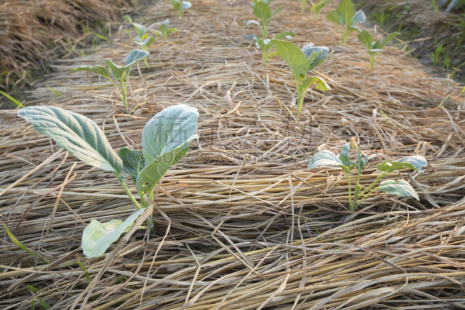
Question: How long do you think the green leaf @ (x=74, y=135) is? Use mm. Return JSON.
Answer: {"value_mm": 99}

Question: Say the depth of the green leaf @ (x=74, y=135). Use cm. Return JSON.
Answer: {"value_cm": 29.4}

